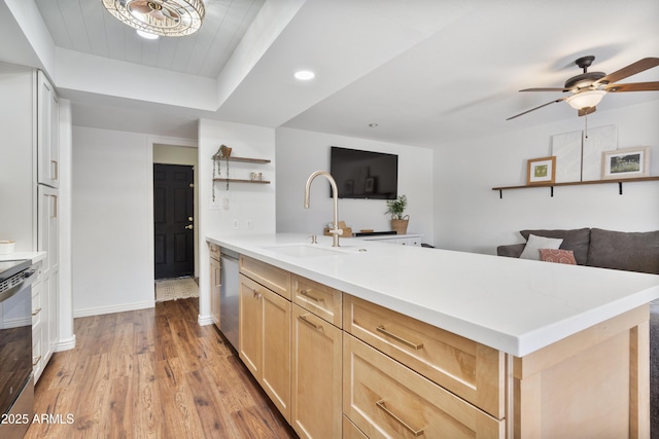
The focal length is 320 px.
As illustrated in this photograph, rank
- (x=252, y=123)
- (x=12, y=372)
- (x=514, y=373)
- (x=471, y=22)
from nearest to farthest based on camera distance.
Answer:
(x=514, y=373), (x=12, y=372), (x=471, y=22), (x=252, y=123)

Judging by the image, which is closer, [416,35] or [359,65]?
[416,35]

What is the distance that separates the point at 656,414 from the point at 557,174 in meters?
3.29

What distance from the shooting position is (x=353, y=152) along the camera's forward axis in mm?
4770

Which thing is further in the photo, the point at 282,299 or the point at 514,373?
the point at 282,299

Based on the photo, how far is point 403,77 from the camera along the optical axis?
8.84 ft

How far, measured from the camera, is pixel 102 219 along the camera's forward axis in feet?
11.7

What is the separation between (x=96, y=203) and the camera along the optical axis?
3521 mm

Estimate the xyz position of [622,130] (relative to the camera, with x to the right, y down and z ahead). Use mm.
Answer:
(3303, -1010, 3613)

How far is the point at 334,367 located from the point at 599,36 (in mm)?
2650

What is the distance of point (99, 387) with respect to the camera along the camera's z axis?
79.7 inches

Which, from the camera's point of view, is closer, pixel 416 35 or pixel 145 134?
pixel 416 35

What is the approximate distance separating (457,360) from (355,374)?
435mm

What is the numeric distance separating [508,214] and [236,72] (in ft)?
13.6

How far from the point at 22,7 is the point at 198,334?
2494 millimetres

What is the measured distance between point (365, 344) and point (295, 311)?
1.69 ft

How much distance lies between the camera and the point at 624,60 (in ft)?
8.00

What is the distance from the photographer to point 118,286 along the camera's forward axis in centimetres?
362

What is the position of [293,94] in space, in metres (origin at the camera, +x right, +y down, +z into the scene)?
(-0.28, -0.99, 2.52)

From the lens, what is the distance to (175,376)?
7.01 ft

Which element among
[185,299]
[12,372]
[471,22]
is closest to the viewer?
[12,372]

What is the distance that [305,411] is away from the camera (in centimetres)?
136

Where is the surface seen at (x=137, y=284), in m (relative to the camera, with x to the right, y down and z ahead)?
(-2.22, 0.75, 3.70)
